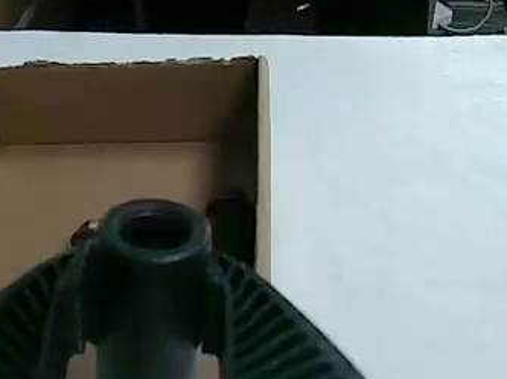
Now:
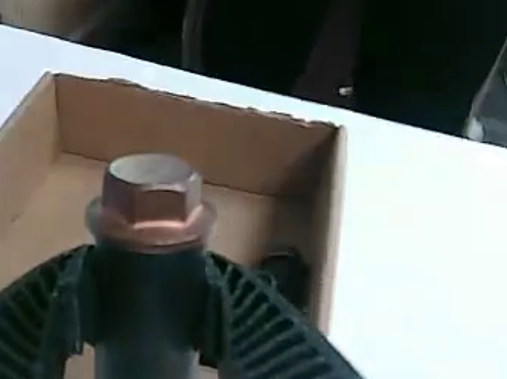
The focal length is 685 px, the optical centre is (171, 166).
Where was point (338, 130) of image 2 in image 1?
[258, 61]
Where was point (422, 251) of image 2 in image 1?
[368, 162]
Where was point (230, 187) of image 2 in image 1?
[171, 141]
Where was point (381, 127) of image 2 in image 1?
[308, 45]
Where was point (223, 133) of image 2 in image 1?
[148, 91]
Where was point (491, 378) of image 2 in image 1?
[446, 272]
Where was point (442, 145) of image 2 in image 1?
[377, 49]
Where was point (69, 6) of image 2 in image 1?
out of view
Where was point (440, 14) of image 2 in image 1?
out of view
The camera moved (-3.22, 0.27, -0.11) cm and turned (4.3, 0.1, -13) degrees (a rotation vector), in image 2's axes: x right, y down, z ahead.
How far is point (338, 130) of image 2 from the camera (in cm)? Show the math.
Same point in image 1: (258, 61)
Lens distortion: small
Without the rotation = (258, 61) rotated by (-4.3, -0.1, 13) degrees = (272, 135)
Disparity in x = 272 - 338 = -66 px
Pixels from centre = 272 - 171 = 101 px
Depth = (focal length · move right - pixels from centre · move ahead) / disparity = (685 · (-3.22) - 101 · (-0.11)) / (-66) = (-2205.7 - (-11.11)) / (-66) = -2194.59 / (-66) = 33.3 cm
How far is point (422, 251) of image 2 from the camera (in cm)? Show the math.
Same point in image 1: (368, 162)
Lens distortion: small
Without the rotation = (368, 162) rotated by (-4.3, -0.1, 13) degrees = (358, 258)
Disparity in x = 358 - 422 = -64 px
Pixels from centre = 358 - 171 = 187 px
Depth = (focal length · move right - pixels from centre · move ahead) / disparity = (685 · (-3.22) - 187 · (-0.11)) / (-64) = (-2205.7 - (-20.57)) / (-64) = -2185.13 / (-64) = 34.1 cm
